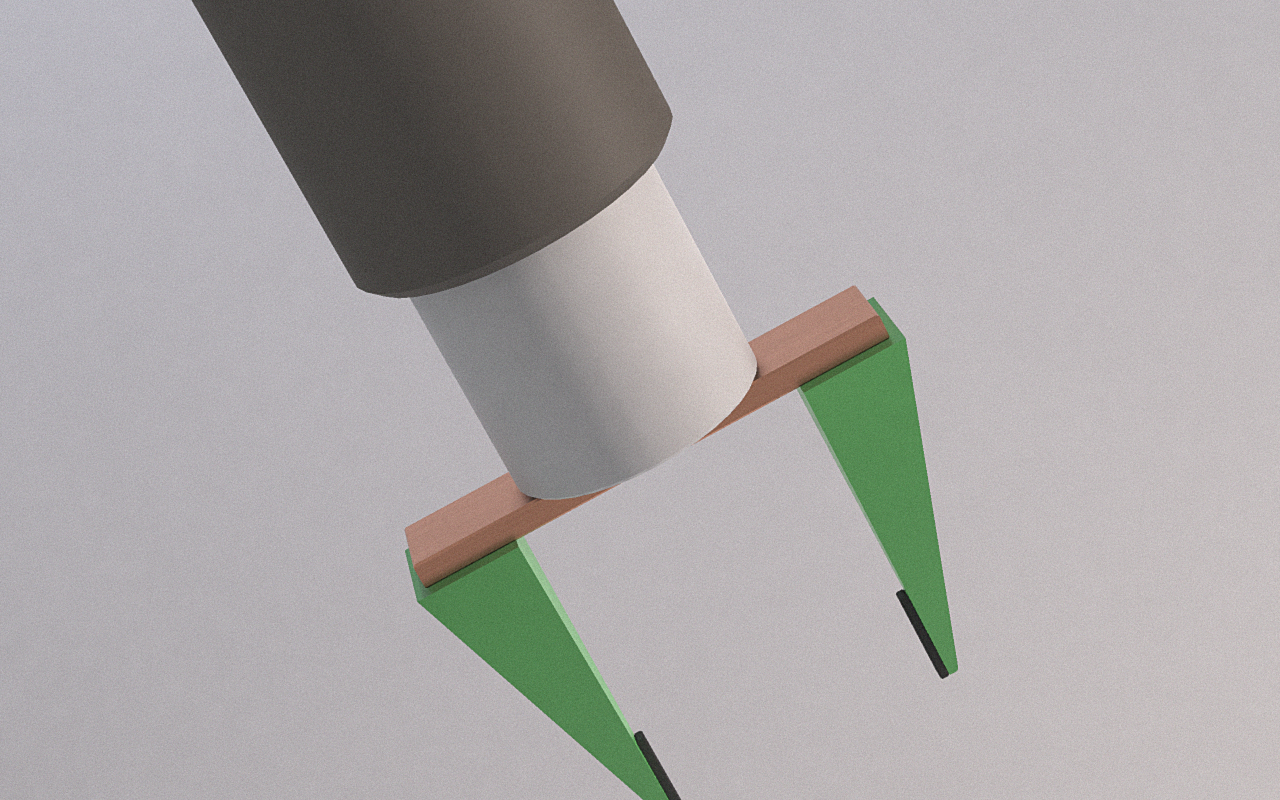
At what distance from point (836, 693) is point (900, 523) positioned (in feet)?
1.454

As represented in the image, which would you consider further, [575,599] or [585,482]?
[575,599]

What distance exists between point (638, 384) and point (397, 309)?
59.5 cm

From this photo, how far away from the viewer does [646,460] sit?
2.179 ft

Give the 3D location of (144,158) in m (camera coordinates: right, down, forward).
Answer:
(-0.195, -0.095, 1.296)

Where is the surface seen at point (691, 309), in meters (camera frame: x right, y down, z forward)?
(0.010, -0.018, 0.665)

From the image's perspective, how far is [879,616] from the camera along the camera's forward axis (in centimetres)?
115.6

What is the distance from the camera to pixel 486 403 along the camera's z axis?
0.670 metres

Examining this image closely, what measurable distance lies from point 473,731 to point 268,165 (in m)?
0.282

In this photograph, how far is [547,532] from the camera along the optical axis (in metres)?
1.179

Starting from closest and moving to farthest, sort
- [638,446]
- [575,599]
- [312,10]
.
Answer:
[312,10], [638,446], [575,599]

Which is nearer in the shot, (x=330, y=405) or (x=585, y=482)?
(x=585, y=482)

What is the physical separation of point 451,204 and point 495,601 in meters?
0.094

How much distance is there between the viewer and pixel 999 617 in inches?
45.51

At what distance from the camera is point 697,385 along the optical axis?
66.5 centimetres

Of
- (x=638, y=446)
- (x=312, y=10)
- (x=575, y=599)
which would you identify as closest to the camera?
(x=312, y=10)

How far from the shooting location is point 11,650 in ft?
3.752

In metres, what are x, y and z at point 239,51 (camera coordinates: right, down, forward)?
(-0.078, -0.067, 0.637)

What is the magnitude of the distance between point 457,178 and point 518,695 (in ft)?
1.712

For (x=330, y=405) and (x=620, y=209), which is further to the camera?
(x=330, y=405)

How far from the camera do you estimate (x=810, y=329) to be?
2.267ft

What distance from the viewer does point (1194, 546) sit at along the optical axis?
3.860 ft

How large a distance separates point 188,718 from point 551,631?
460 millimetres
